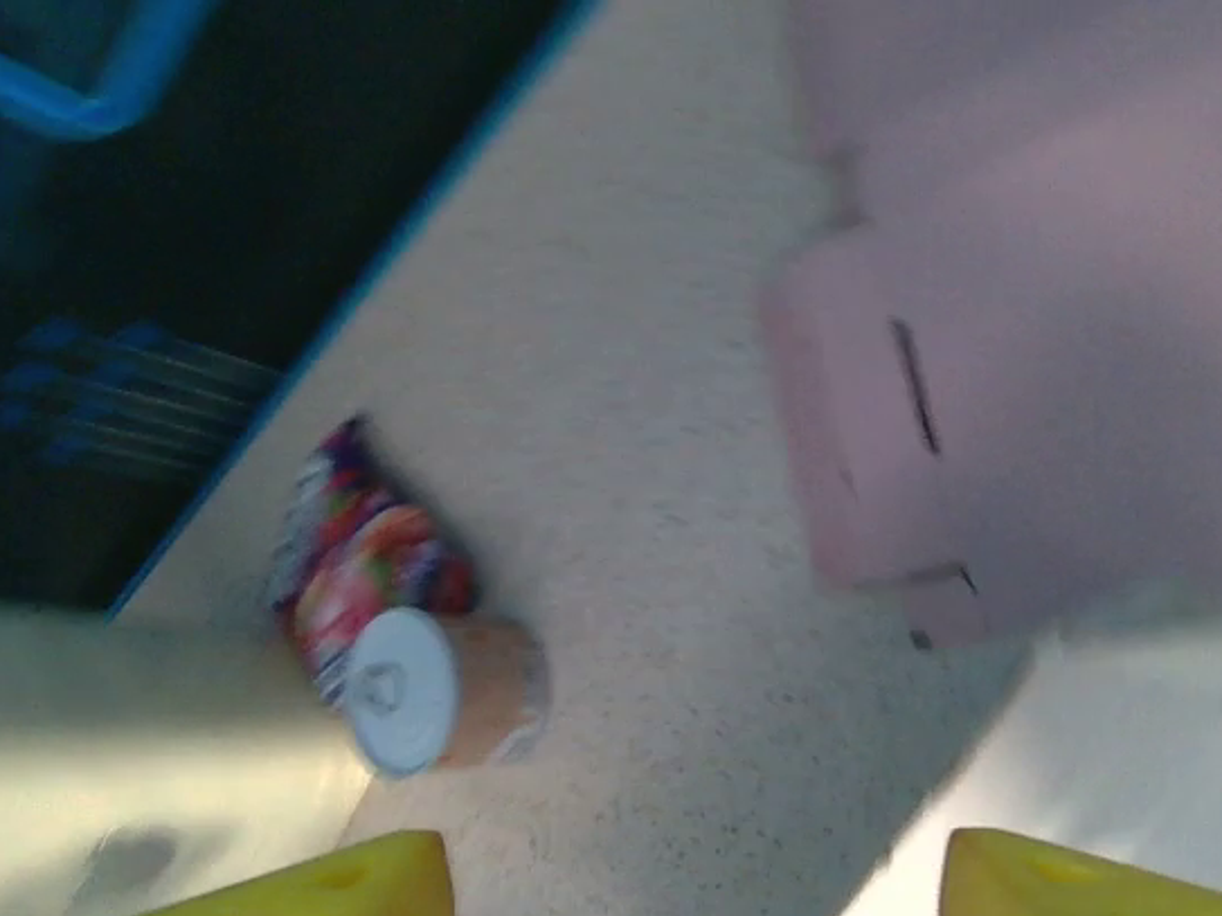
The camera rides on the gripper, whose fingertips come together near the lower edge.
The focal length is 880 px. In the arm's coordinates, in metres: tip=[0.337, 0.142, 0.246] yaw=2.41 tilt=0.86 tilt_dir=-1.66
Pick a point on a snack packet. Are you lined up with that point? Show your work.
Snack packet: pixel (361, 552)
Spot straight below the gripper: (1118, 767)
Error right in the image ~ -0.344 m
Error up in the image ~ 0.105 m
Image right, in the arm's axes = (cos(yaw), sin(yaw)) = (cos(2.41), sin(2.41)) = (-0.744, 0.668)
Image up, in the arm's axes = (-sin(yaw), cos(yaw)) = (-0.668, -0.744)
Move = error right * image right + error up * image up = -0.344 * (-0.744, 0.668) + 0.105 * (-0.668, -0.744) = (0.186, -0.308) m
Goal = tip + move = (0.337, 0.142) + (0.186, -0.308) = (0.523, -0.166) m
Distance to move = sqrt(0.186**2 + (-0.308)**2) = 0.360 m
Lined up (within 0.02 m)? 0.360 >= 0.02, so no
